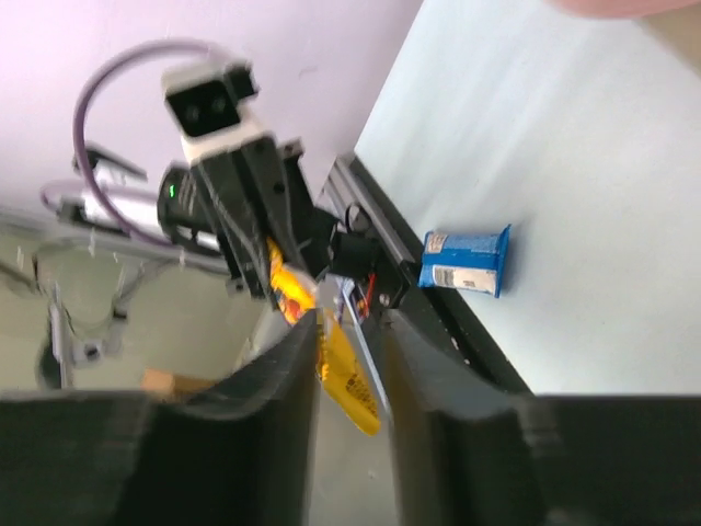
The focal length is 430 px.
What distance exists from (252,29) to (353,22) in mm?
164

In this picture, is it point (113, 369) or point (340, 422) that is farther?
point (113, 369)

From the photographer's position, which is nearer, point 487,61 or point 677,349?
point 677,349

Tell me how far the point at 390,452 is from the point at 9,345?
1.020 meters

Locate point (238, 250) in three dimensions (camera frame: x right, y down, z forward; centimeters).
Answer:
(-7.8, -1.0, 28.7)

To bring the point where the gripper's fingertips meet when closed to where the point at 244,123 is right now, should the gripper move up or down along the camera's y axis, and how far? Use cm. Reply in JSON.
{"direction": "up", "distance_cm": 11.7}

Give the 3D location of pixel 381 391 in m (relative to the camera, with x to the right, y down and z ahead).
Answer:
(0.031, 0.148, 0.502)

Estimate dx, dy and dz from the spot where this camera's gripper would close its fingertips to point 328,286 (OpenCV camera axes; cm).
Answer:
(-4.5, 1.9, 58.0)

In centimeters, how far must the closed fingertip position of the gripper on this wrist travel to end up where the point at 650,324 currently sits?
21.8

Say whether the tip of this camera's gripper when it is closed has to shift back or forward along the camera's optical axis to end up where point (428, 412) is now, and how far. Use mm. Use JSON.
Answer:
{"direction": "back", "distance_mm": 89}

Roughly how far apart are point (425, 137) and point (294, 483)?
1.758 feet

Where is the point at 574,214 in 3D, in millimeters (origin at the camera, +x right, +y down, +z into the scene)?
(171, -40, 332)

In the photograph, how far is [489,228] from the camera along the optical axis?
1.359 ft

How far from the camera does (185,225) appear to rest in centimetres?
36.7

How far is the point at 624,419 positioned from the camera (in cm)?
3.3

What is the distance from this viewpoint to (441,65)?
572 mm

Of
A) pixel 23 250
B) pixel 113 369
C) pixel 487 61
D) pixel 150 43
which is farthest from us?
pixel 113 369

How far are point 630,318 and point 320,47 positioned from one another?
2.083 ft

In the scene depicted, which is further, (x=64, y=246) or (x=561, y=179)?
(x=64, y=246)

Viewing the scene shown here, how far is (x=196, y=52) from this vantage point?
675 millimetres

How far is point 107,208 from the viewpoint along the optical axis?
45.3cm

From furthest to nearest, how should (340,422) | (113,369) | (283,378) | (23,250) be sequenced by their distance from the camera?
(113,369)
(23,250)
(340,422)
(283,378)

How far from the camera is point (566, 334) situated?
0.314 meters

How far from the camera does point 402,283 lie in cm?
51.0

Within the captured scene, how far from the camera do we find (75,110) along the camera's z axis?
681 millimetres

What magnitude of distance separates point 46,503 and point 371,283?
1.788 ft

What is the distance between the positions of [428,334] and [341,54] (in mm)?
518
